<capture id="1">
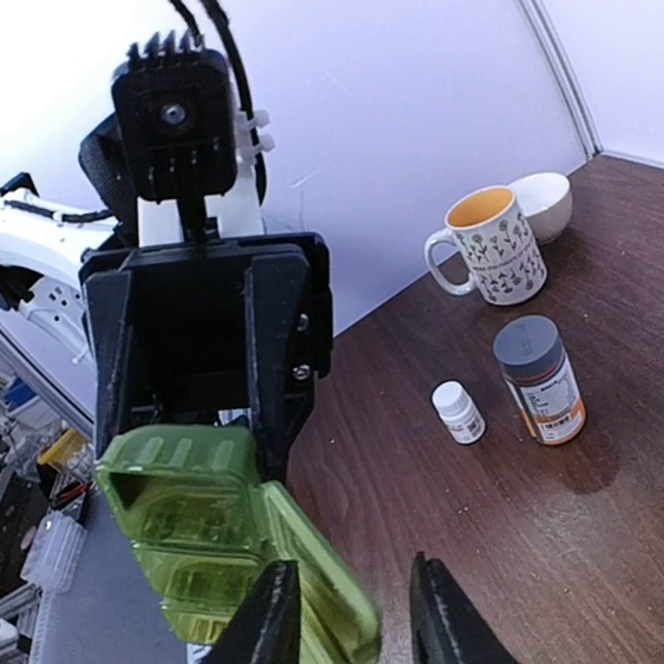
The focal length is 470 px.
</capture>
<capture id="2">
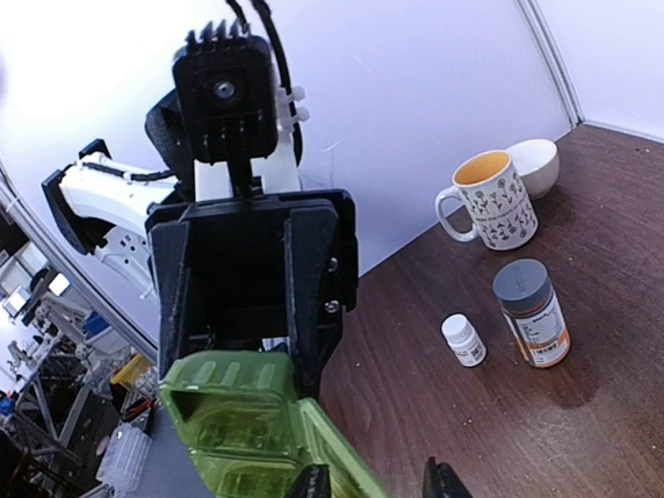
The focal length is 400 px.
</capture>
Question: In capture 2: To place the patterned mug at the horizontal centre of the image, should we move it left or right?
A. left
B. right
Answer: A.

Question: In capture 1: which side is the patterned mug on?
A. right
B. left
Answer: A.

